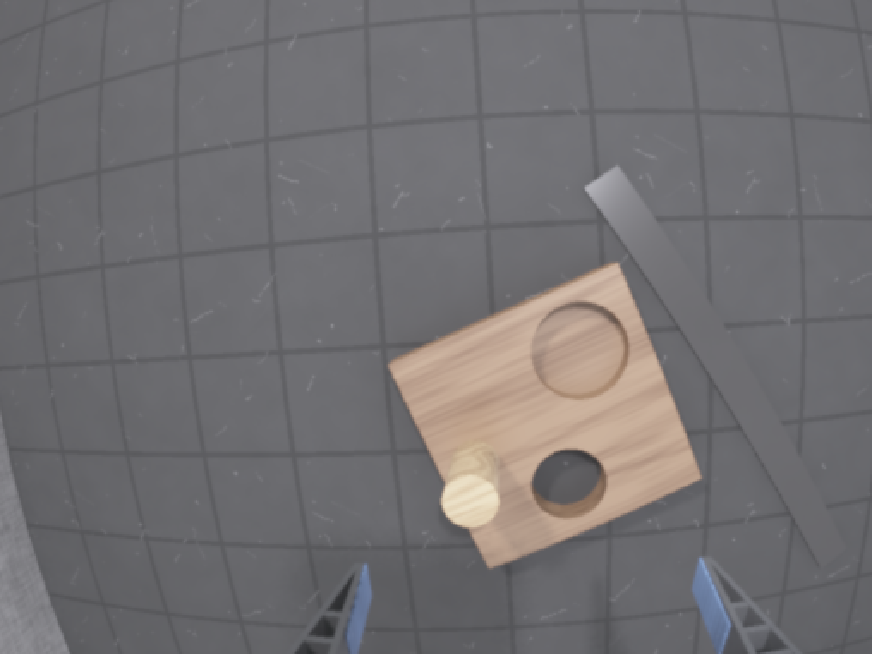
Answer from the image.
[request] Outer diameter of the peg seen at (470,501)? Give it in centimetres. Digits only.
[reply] 2.4
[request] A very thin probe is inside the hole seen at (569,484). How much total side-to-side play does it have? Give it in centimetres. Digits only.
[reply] 4.0
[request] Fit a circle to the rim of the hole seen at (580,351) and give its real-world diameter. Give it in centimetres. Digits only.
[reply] 5.0
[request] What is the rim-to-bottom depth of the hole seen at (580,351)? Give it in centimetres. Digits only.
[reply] 1.3
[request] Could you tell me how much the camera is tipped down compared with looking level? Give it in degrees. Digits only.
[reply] 81
